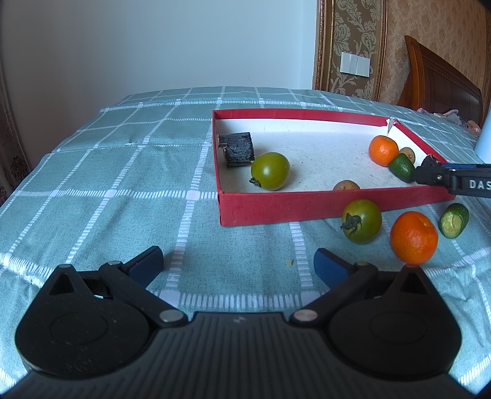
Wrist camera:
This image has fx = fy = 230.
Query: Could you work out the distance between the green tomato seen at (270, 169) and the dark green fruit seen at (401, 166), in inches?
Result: 6.9 inches
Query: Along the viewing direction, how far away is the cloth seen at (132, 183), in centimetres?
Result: 22.7 centimetres
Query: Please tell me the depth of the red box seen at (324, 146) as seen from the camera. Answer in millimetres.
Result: 293 millimetres
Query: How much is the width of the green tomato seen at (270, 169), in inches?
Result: 1.3 inches
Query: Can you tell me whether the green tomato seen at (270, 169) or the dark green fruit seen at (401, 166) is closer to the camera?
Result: the green tomato
